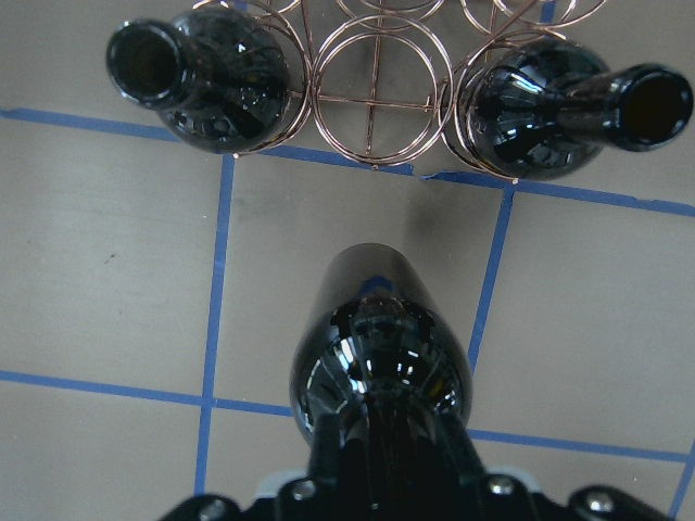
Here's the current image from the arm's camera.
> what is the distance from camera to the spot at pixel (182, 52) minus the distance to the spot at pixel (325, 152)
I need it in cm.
Around -25.5 centimeters
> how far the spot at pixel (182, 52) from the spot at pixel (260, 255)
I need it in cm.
Around 28.5 centimeters
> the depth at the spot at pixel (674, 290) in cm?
Around 44.8 centimeters
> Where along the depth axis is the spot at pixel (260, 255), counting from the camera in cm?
Around 43.8 centimeters
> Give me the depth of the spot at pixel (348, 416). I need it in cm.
Around 16.6 centimeters
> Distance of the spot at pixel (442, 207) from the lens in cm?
Around 42.8 centimeters
